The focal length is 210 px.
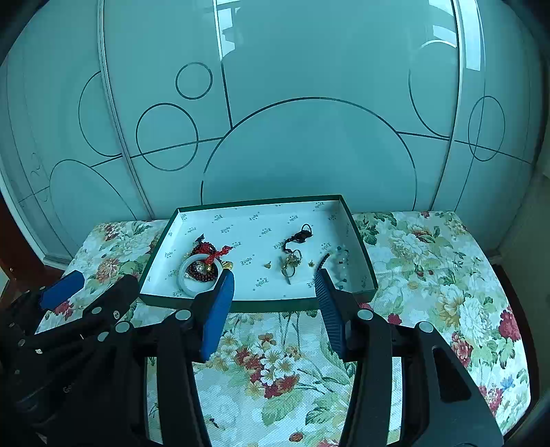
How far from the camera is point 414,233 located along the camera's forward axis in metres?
0.342

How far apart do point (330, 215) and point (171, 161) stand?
34.4 centimetres

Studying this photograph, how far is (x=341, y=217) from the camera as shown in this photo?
15.03 inches

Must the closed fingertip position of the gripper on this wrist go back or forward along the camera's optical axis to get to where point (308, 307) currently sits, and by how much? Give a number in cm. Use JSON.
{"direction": "forward", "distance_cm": 12.0}

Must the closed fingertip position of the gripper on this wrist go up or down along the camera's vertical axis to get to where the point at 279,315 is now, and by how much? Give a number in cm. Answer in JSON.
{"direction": "down", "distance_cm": 8.4}

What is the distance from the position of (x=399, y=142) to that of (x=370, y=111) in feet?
0.295

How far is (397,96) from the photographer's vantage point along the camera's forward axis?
290mm

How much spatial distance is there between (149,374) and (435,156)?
0.639 meters

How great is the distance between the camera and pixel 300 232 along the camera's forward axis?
14.03 inches

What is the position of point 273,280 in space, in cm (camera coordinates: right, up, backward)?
(-0.3, -8.4, -29.8)

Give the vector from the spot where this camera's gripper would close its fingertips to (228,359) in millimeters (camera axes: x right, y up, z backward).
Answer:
(-57, -127, -80)

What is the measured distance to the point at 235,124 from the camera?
1.144 feet

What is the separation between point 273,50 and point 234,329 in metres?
0.418

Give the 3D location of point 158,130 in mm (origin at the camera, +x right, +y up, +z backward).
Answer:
(-234, 183, -350)

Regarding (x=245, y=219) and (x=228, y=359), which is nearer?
(x=228, y=359)

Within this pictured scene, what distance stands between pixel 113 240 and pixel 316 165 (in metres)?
0.491

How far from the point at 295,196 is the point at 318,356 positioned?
0.312 metres

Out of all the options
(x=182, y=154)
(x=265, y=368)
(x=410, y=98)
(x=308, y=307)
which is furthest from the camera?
(x=182, y=154)

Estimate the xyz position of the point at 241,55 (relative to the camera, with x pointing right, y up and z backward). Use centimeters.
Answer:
(-5.6, 27.4, -26.7)

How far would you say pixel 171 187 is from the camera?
0.435 m

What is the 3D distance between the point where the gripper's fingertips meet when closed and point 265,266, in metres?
0.192

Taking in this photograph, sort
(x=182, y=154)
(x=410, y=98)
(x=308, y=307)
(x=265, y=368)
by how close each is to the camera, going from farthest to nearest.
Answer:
(x=182, y=154) → (x=410, y=98) → (x=308, y=307) → (x=265, y=368)

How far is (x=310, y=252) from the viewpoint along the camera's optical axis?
33.2cm

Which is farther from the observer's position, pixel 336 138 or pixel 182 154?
pixel 182 154

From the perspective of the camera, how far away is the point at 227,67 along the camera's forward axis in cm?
28.0

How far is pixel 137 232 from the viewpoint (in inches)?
16.38

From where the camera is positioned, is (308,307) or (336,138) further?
(336,138)
